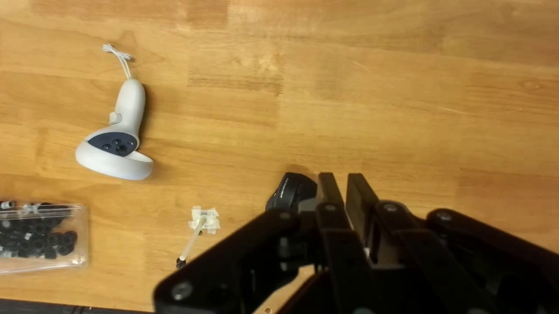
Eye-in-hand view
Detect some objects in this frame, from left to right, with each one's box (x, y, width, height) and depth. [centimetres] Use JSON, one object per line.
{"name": "clear plastic box", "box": [0, 202, 89, 72], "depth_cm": 49.6}
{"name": "small black plastic part", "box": [15, 220, 16, 15], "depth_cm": 49.4}
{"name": "small black plastic part", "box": [23, 218, 19, 11], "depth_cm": 49.4}
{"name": "small black plastic part", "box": [30, 223, 19, 12], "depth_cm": 49.5}
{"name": "small black plastic part", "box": [31, 238, 15, 14], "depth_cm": 49.6}
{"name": "small black plastic part", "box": [43, 217, 17, 12], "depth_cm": 49.5}
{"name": "small black plastic part", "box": [44, 247, 13, 12], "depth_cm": 49.8}
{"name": "small black plastic part", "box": [47, 232, 15, 14], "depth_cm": 49.7}
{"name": "small black plastic part", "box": [57, 245, 17, 11], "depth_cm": 49.9}
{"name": "small black plastic part", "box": [62, 231, 16, 14], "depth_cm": 50.0}
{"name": "white VR controller", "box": [76, 79, 77, 101], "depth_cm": 45.6}
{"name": "black computer mouse", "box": [266, 172, 51, 39], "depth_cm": 47.2}

